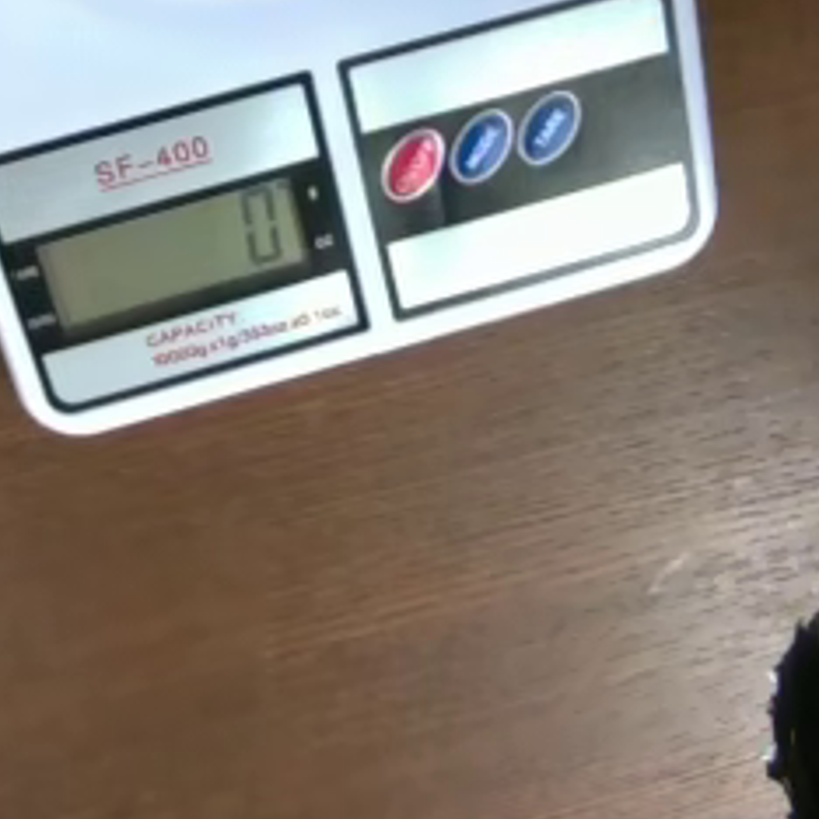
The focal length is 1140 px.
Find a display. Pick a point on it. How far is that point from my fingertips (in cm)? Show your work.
Where the fingertips would meet: at (256, 666), depth ≈ 9.5 cm
Display: at (120, 267), depth ≈ 22.7 cm
Ahead = object depth - fingertip depth = 22.7 - 9.5 = 13.2 cm
Right of the fingertips ≈ -2.8 cm
Down from the fingertips ≈ -3.3 cm
Straight-line distance = √(ahead² + right² + down²) = √(13.2² + (-2.8)² + (-3.3)²) = 13.9 cm
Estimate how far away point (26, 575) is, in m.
0.257
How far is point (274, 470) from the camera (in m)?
0.259
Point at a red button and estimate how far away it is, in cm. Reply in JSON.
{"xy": [418, 155], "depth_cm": 22.9}
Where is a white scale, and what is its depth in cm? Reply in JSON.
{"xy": [330, 169], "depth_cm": 22.8}
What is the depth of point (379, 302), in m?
0.237
